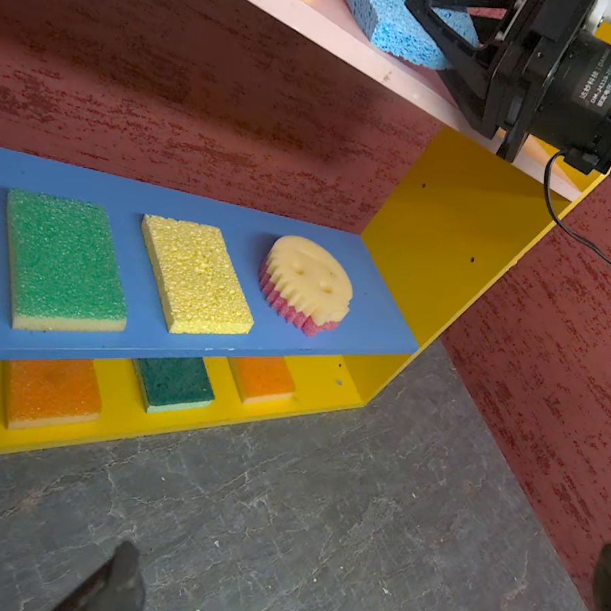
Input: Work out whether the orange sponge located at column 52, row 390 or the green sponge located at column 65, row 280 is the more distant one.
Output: The orange sponge.
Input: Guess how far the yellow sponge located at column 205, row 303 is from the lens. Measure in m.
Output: 0.406 m.
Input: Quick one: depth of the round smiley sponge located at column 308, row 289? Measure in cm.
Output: 47.4 cm.
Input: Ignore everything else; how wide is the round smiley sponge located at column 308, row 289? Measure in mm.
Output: 101 mm.
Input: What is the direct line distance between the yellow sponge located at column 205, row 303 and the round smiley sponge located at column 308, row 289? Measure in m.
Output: 0.108 m.
